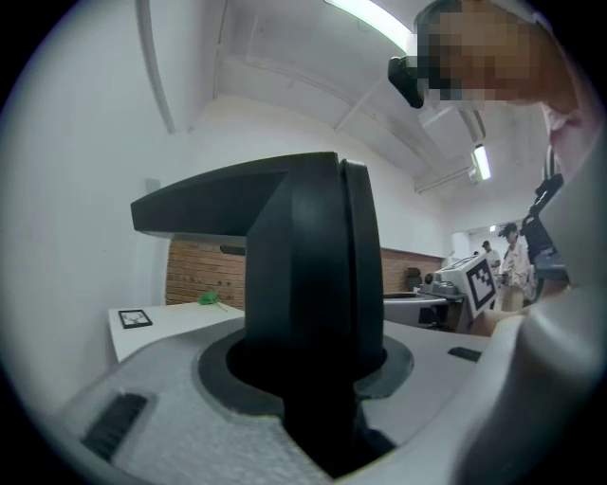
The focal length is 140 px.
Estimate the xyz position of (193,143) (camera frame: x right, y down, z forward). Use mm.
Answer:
(-1074, -947, 1032)

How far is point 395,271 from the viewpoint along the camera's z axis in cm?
205.5

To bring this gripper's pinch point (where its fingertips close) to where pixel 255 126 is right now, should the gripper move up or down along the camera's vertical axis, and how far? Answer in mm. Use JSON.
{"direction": "up", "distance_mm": 1335}

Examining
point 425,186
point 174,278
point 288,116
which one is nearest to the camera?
point 174,278

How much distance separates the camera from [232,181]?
71mm

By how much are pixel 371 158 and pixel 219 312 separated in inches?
108.53

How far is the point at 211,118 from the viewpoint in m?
1.119

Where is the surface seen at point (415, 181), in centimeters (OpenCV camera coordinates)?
(250.5, -131.6, 258.7)

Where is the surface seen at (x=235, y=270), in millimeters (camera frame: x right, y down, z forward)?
(-623, 279, 1220)

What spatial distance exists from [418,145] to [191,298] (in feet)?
12.188

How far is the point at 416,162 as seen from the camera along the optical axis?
2.127m

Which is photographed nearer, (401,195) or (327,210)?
(327,210)

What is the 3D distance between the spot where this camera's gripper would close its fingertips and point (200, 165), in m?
1.530

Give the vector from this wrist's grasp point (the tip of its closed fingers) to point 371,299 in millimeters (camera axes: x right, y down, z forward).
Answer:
(21, -28, -55)

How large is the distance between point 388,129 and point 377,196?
1.086 m

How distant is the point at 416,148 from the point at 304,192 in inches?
120.84

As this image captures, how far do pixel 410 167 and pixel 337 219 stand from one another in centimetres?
337.2

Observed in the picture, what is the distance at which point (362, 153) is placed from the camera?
195.9cm

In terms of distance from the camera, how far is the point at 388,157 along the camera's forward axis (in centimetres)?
218.7

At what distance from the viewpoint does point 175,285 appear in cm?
98.4

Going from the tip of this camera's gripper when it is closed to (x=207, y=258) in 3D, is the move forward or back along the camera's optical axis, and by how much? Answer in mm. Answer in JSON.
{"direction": "forward", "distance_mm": 1027}

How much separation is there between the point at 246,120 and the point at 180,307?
1902 mm

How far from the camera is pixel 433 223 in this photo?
277.2 centimetres

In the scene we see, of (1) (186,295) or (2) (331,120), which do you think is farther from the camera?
(2) (331,120)

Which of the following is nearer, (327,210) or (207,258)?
(327,210)

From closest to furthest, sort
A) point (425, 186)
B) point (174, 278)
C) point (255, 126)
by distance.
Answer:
point (174, 278)
point (255, 126)
point (425, 186)

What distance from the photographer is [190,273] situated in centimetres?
105.5
